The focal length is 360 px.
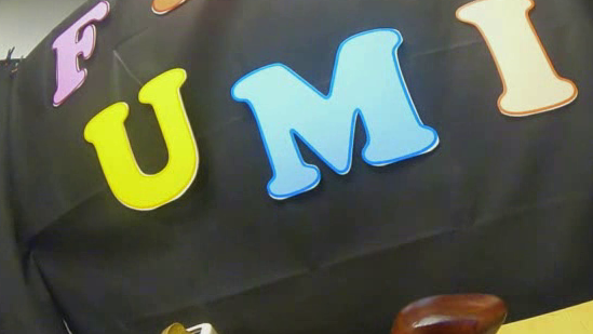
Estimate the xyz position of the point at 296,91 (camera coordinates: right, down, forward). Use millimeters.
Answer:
(-7, -174, 694)

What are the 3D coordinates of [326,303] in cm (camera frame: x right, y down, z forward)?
(5.6, 33.1, 69.3)

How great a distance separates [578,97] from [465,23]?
0.283 metres

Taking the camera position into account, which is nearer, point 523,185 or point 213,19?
point 523,185

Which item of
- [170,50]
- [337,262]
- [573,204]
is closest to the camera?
[573,204]

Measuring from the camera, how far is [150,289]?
0.794 meters

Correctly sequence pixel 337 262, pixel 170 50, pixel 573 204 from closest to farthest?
pixel 573 204 < pixel 337 262 < pixel 170 50

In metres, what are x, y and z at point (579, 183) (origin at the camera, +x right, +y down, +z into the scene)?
(0.526, 0.005, 0.496)

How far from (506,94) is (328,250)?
504 millimetres

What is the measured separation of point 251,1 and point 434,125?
52.3cm

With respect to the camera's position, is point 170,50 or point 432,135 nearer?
point 432,135

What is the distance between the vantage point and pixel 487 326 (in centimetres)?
6.4

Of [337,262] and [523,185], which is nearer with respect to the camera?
[523,185]

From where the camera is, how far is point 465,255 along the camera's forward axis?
590mm

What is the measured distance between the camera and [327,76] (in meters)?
0.678

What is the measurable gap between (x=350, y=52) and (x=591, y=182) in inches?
22.02

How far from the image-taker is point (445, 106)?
2.010ft

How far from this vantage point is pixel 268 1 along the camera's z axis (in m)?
0.707

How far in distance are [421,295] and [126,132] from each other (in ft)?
2.643

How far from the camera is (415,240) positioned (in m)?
0.631

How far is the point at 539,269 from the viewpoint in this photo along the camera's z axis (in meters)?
0.521

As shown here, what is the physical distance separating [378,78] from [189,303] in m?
0.717

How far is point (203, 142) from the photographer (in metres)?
0.745
